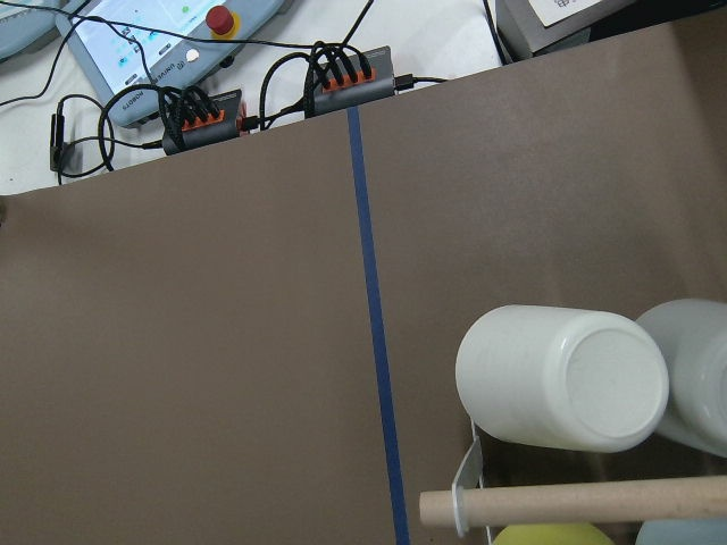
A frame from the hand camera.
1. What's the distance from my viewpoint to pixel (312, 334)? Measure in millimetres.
It's roughly 420 millimetres from the lens.
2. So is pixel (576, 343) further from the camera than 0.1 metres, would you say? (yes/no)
yes
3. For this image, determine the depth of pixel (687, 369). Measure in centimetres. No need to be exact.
Estimated at 21 centimetres.
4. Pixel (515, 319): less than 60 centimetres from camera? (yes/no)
yes
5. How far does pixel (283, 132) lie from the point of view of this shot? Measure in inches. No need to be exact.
About 18 inches from the camera.
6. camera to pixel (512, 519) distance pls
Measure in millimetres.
Roughly 199 millimetres from the viewpoint.
